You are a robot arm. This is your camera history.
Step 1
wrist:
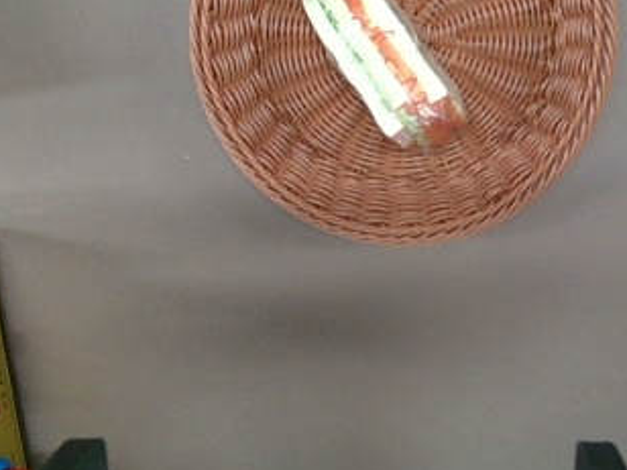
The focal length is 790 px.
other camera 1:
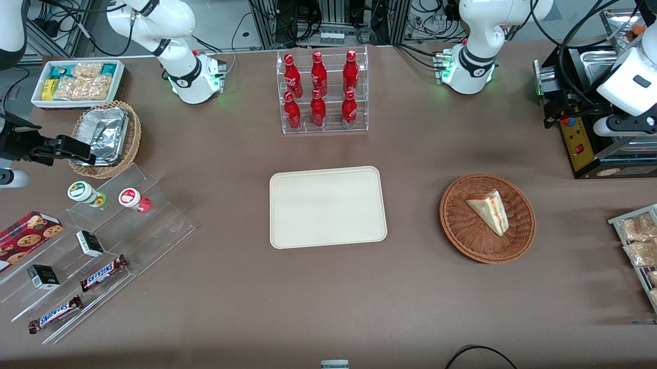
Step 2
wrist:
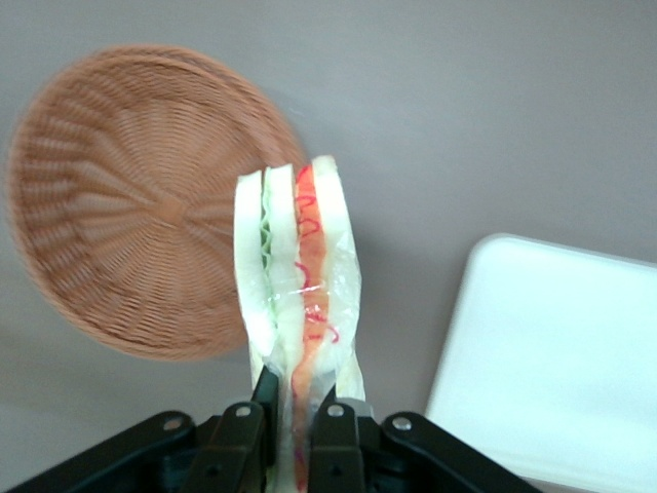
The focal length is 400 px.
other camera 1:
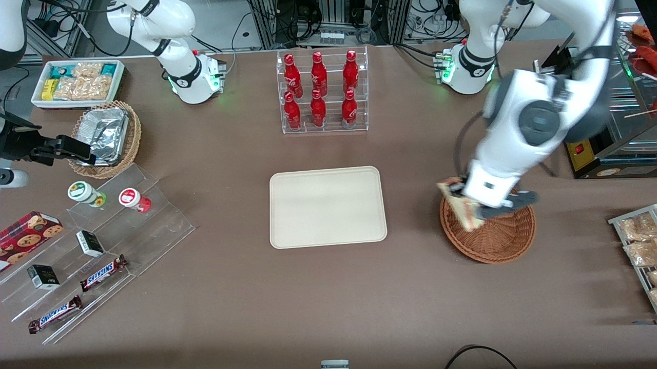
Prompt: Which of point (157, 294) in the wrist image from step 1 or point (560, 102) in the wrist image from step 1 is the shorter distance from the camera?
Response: point (560, 102) in the wrist image from step 1

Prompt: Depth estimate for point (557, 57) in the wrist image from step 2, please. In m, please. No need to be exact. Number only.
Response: 0.37

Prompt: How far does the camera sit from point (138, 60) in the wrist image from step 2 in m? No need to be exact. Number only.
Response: 0.34

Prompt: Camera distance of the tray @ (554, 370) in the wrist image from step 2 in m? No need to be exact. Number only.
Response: 0.43

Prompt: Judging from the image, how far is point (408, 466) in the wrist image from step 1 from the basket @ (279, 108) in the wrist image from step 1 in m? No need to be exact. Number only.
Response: 0.33

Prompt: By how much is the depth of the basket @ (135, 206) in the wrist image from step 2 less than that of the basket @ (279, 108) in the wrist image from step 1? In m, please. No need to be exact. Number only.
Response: 0.19

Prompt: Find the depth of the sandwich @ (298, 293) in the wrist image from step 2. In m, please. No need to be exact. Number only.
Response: 0.15

